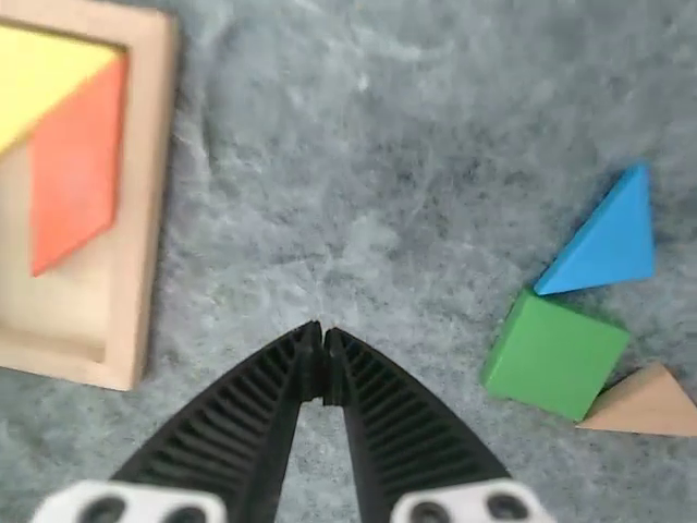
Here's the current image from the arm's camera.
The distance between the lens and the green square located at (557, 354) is 6.3 inches.
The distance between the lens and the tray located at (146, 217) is 6.0 inches.
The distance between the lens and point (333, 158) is 6.0 inches.
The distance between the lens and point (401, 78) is 5.7 inches.
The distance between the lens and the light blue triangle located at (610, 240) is 5.9 inches.
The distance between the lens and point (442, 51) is 5.6 inches.
